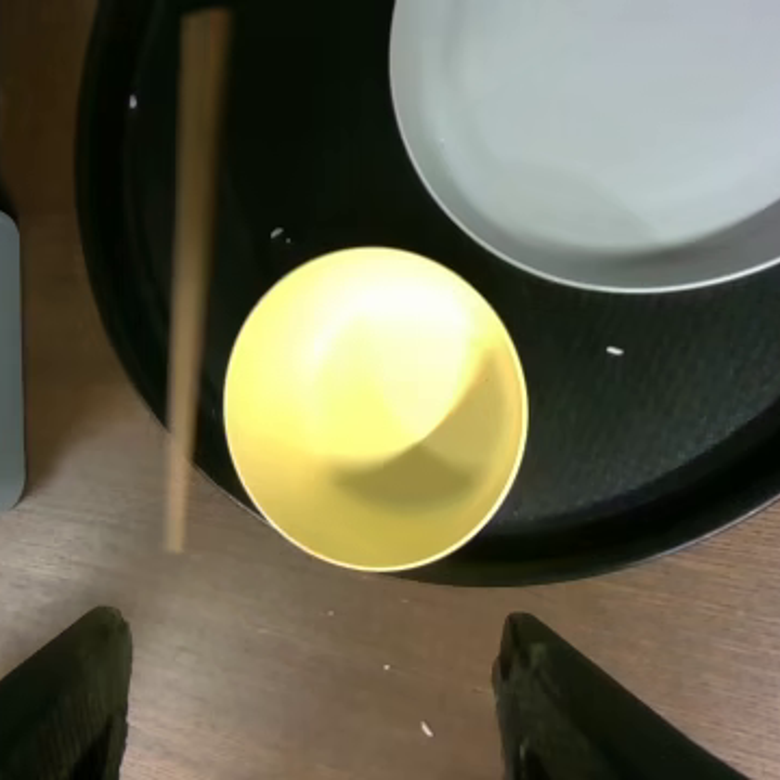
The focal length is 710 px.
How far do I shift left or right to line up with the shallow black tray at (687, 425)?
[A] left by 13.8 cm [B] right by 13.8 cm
B

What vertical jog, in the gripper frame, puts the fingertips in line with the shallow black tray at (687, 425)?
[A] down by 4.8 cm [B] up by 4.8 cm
A

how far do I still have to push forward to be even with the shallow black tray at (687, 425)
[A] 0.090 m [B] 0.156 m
B

